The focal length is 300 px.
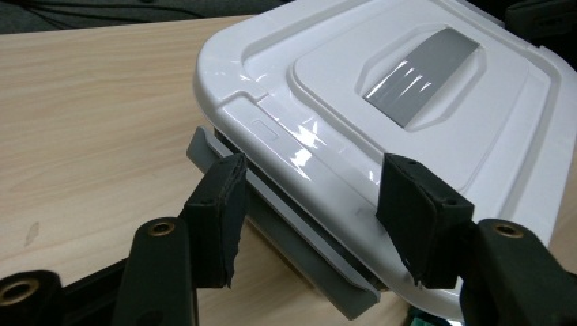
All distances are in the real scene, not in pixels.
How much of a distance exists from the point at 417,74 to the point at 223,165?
0.422 ft

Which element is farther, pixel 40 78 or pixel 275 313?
pixel 40 78

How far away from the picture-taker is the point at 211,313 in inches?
7.57

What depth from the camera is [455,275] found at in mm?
74

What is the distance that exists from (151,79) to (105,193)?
133mm

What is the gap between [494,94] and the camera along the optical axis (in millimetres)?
175

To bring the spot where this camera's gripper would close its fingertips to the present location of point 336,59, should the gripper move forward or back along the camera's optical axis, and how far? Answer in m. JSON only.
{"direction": "forward", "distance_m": 0.047}

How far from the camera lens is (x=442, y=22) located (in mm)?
208

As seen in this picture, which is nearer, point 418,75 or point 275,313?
point 418,75

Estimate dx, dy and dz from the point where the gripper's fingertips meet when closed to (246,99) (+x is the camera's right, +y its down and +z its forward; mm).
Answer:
(-27, -34, 9)

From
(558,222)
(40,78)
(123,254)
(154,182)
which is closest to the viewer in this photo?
(123,254)

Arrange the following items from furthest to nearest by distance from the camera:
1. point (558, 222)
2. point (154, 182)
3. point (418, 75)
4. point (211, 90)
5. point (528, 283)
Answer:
point (558, 222) → point (154, 182) → point (418, 75) → point (211, 90) → point (528, 283)

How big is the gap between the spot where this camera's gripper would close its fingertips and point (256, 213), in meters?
0.027

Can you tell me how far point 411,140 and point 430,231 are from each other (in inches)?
2.59

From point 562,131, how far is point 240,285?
218mm

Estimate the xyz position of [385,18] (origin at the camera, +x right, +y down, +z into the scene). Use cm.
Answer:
(6.5, -9.6, 19.5)

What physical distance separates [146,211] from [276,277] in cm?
10.7

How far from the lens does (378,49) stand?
6.85 inches

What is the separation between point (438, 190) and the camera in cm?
7.5

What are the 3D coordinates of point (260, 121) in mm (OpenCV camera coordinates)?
(-11, -16, 115)

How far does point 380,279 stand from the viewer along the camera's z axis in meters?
0.092

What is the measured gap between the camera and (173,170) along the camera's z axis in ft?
0.776

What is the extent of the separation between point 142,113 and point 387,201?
0.800 ft

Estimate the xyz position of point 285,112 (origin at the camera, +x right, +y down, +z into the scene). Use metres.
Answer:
(-0.001, -0.021, 0.123)

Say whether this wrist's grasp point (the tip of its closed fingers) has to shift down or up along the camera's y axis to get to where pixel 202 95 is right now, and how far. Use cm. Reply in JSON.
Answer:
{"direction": "up", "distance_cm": 3.5}

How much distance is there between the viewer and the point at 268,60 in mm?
152
